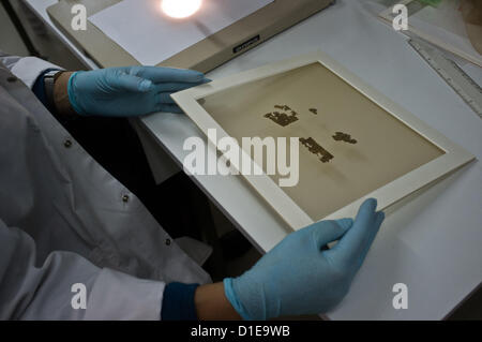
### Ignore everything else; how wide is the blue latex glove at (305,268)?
Approximately 0.094m

